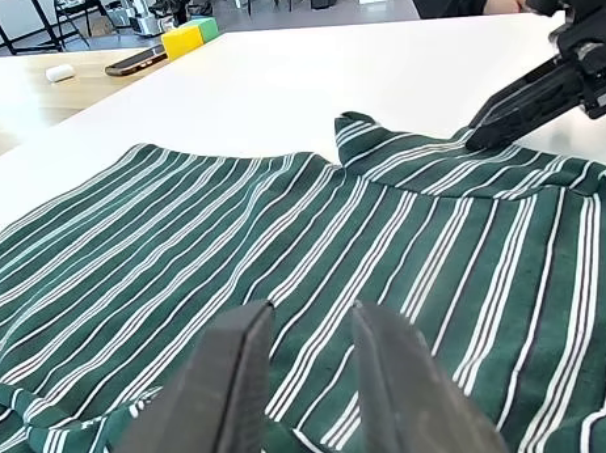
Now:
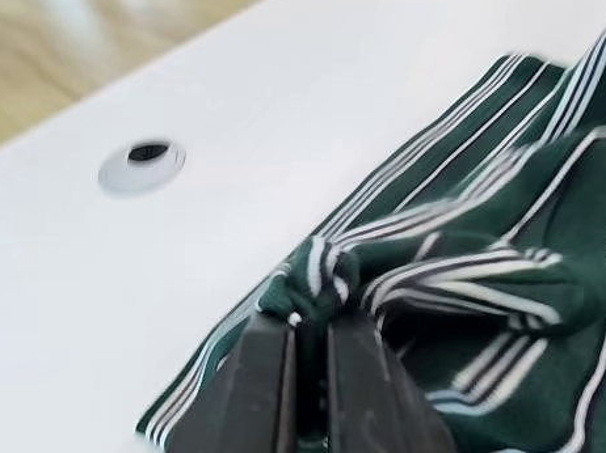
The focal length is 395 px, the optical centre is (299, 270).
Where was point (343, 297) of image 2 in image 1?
moved
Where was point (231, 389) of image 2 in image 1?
on the gripper
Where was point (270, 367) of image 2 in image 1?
on the gripper
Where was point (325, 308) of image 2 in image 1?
moved
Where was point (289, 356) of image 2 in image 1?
on the gripper
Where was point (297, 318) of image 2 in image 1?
moved
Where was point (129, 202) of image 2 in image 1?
out of view
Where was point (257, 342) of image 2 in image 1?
on the gripper
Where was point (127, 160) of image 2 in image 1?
out of view
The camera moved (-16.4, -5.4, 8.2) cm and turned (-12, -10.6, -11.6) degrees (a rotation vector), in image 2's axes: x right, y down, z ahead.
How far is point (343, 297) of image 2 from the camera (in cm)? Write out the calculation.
Same point in image 1: it moved, so can't triangulate
Depth: about 8.1 cm
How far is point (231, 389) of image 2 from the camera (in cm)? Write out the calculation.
Same point in image 1: it moves with the camera, so can't triangulate
Depth: about 6.4 cm
